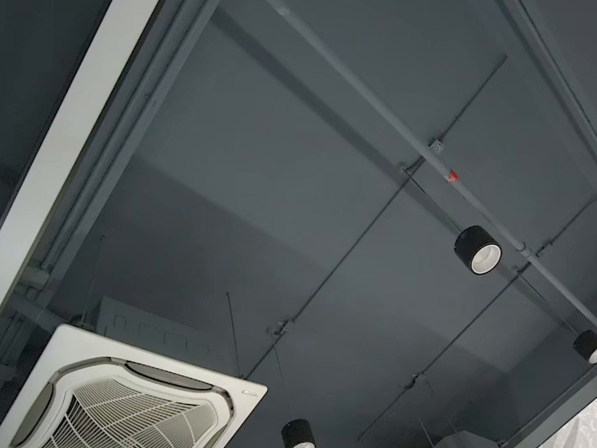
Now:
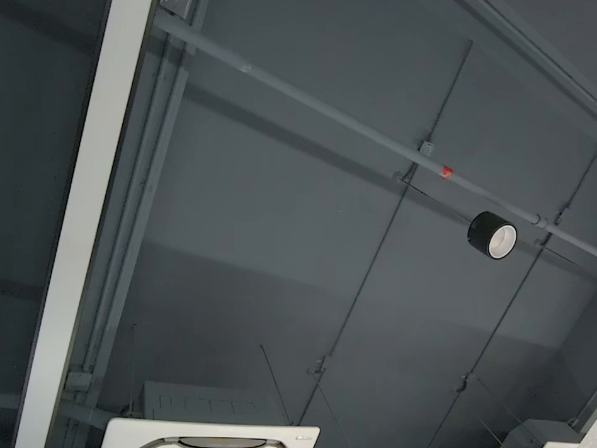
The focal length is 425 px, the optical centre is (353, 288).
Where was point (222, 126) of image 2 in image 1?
[242, 62]
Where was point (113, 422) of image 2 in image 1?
[62, 328]
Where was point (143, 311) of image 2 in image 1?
[116, 225]
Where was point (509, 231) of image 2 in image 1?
[495, 251]
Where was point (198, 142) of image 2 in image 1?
[212, 71]
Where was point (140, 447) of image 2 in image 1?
[84, 359]
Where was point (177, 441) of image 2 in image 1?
[123, 364]
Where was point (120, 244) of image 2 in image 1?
[110, 150]
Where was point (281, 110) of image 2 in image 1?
[304, 65]
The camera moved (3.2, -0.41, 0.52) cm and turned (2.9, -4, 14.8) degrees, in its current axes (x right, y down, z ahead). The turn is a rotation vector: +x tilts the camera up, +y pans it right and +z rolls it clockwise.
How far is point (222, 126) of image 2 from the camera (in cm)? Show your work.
Same point in image 1: (242, 62)
Lens distortion: small, but non-square pixels can throw off triangulation
Depth ≈ 214.2 cm
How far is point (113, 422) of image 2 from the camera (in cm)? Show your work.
Same point in image 1: (62, 328)
Lens distortion: small, but non-square pixels can throw off triangulation
Depth ≈ 166.2 cm
